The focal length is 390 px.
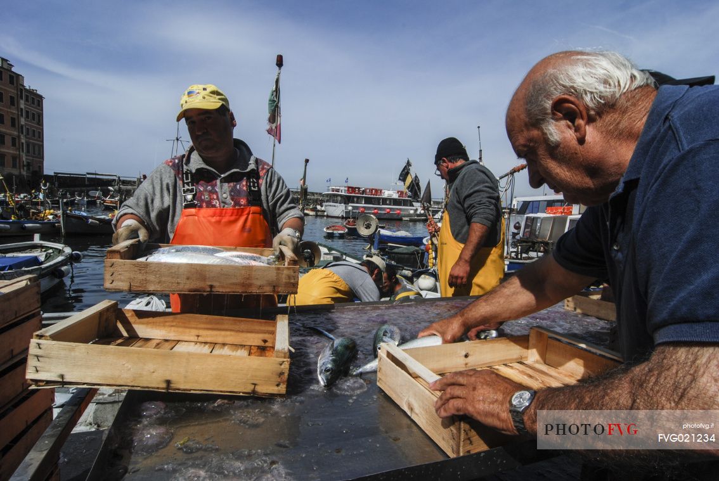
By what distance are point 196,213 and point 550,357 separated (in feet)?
9.40

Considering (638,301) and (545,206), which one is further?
(545,206)

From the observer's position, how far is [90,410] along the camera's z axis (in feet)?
11.1

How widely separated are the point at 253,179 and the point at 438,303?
2.20 metres

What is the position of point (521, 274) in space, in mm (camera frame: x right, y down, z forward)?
(1131, 235, 2691)

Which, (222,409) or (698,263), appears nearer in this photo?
(698,263)

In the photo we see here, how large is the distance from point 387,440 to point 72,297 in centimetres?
1883

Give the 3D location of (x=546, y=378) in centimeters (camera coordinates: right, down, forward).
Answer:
(109, 80, 224)

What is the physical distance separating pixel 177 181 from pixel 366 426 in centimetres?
257

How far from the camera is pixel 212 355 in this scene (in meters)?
1.71

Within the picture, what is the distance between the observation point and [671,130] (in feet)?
4.01

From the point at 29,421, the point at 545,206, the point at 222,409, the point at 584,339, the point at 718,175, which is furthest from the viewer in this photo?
the point at 545,206

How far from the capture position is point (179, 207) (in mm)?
3312

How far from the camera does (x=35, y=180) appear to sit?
68.6 meters

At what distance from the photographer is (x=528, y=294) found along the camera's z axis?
8.45ft

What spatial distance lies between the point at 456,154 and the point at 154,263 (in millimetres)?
4358

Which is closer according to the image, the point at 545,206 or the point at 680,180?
the point at 680,180

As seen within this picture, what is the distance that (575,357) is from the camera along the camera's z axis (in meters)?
2.29

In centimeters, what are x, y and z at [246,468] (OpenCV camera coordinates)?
(-41, 83, 141)

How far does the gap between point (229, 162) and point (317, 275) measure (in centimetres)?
254

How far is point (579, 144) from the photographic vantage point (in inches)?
61.4

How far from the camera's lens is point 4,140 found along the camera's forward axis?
6338 cm

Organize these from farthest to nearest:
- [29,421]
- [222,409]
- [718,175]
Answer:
1. [29,421]
2. [222,409]
3. [718,175]
